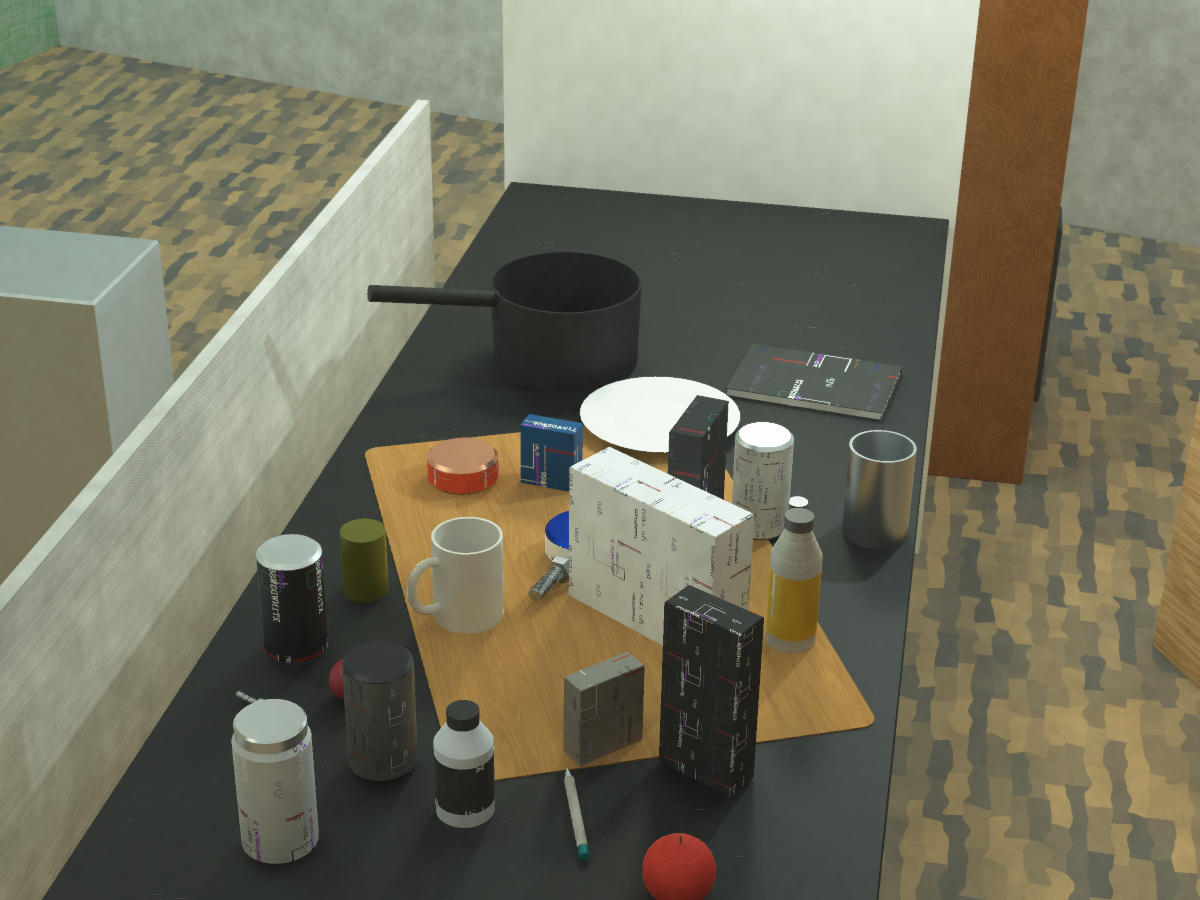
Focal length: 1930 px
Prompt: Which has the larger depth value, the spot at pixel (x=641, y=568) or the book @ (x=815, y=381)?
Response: book @ (x=815, y=381)

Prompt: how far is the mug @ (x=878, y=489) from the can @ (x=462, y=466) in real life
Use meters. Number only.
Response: 0.49

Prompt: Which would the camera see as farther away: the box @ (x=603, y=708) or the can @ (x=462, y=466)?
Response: can

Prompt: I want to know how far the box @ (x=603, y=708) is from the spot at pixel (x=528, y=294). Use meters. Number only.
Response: 0.94

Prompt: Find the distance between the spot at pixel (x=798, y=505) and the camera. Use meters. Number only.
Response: 2.28

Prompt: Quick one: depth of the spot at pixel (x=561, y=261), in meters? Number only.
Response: 2.64

